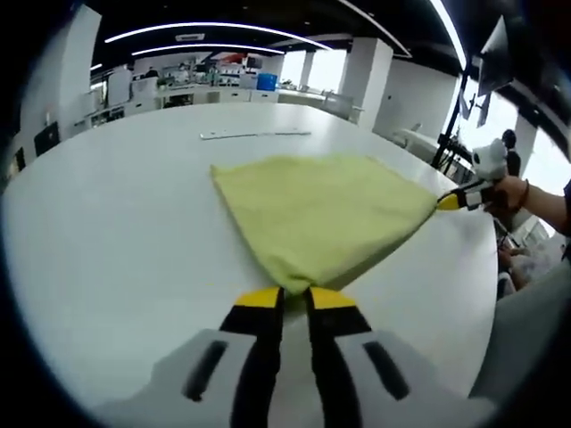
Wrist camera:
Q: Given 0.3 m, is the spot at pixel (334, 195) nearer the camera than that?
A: Yep
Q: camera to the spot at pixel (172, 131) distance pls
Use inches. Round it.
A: Roughly 15 in.
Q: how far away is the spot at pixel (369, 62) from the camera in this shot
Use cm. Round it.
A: I'd estimate 291 cm.
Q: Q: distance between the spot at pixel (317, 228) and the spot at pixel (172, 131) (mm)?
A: Straight line: 463 mm.
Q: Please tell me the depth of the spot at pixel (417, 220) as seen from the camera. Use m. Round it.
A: Roughly 0.23 m from the viewpoint.
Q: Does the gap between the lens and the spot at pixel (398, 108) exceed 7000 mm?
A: Nope
